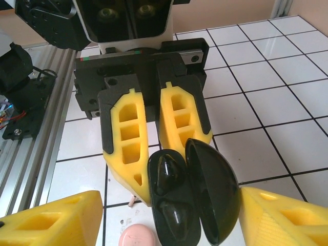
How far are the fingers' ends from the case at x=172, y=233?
Looks like 0.5 inches.
